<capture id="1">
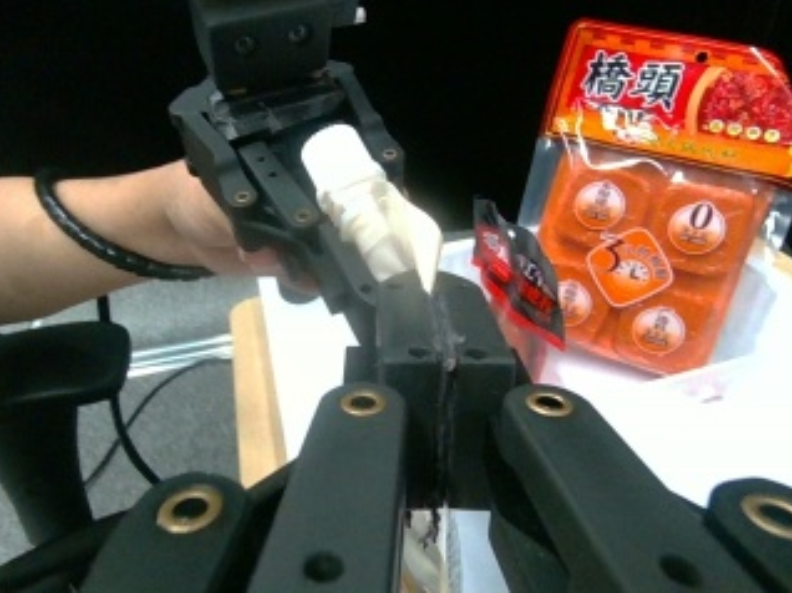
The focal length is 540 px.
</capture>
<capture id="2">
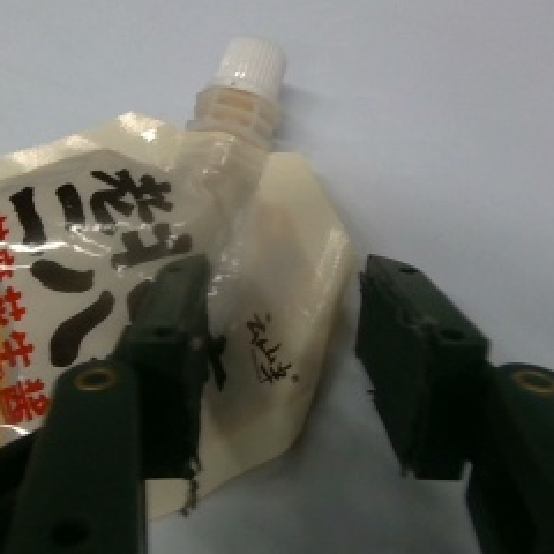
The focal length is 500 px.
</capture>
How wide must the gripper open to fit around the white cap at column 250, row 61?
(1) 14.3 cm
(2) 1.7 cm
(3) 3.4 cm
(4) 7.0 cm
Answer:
(2) 1.7 cm
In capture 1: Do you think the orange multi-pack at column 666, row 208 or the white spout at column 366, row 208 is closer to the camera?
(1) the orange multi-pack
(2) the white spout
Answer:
(2) the white spout
